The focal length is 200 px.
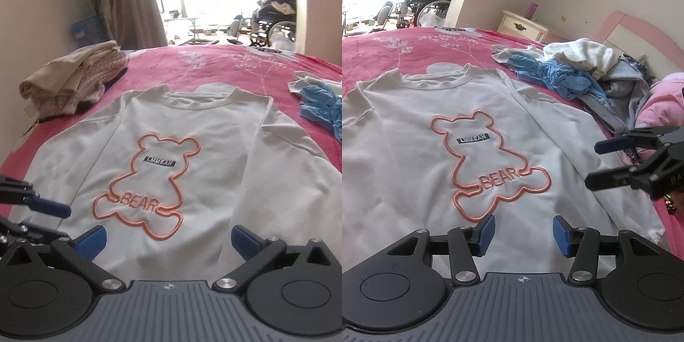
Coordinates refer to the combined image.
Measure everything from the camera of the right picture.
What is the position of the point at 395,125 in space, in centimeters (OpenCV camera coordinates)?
(-16.3, -6.3, 23.3)

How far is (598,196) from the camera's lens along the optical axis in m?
0.27

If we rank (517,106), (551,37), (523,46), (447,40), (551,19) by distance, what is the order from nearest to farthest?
1. (517,106)
2. (447,40)
3. (523,46)
4. (551,37)
5. (551,19)

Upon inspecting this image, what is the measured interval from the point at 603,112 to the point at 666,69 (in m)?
1.03

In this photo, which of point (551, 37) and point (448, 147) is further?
point (551, 37)

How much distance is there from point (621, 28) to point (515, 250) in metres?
1.58

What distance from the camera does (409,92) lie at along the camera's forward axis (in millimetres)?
288

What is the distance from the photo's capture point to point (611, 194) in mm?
287

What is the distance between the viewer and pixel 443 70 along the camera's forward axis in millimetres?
378

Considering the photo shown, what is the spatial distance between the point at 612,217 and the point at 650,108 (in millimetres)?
343

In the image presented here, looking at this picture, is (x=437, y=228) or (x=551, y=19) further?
(x=551, y=19)

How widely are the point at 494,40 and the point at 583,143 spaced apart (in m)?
0.58

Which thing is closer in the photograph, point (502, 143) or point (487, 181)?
point (487, 181)

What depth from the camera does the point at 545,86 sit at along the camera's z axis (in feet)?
1.67

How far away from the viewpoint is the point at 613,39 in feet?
3.49

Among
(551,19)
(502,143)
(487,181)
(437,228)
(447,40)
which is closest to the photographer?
(437,228)

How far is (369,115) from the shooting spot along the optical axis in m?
0.22

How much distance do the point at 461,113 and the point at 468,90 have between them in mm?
78

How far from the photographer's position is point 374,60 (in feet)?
1.05

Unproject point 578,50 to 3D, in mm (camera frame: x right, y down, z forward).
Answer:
(210, -399, 533)

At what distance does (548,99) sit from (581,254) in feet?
1.33

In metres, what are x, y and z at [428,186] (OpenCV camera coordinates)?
(-0.092, 0.016, 0.200)

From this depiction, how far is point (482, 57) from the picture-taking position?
0.50 m
